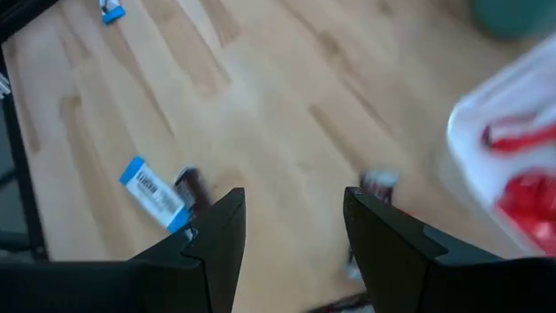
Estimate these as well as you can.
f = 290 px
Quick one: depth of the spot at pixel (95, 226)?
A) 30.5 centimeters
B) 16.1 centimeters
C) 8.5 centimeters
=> A)
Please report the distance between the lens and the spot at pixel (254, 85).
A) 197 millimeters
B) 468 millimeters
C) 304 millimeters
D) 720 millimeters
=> C)
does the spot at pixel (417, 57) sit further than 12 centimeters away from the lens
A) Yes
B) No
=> A)
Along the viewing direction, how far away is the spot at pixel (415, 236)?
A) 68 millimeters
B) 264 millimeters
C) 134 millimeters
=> A)
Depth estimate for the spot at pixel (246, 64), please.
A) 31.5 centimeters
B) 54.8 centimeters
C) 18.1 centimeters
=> A)
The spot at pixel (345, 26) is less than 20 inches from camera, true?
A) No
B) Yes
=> B)
